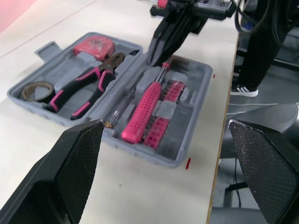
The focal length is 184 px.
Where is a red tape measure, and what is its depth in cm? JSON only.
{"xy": [96, 45], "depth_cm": 32.4}
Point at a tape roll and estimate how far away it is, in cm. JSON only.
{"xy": [37, 89], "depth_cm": 26.1}
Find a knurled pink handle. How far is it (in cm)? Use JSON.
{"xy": [143, 110], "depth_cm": 23.6}
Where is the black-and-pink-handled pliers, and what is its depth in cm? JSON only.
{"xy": [97, 93], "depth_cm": 26.0}
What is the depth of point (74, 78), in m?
0.279
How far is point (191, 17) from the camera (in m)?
0.212
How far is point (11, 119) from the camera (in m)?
0.229
